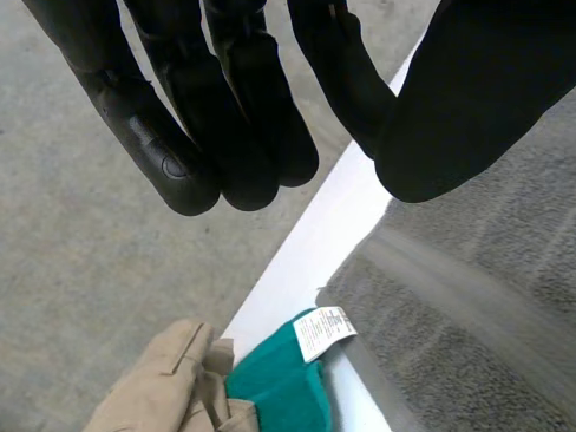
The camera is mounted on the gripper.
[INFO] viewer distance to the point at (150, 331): 63.9 centimetres.
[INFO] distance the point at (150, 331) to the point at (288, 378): 36.3 centimetres.
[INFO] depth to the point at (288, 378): 33.1 centimetres.
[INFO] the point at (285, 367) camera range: 33.9 centimetres.
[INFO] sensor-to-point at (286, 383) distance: 32.9 centimetres.
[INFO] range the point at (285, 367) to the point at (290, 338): 2.2 centimetres.
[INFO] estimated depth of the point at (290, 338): 34.8 centimetres.
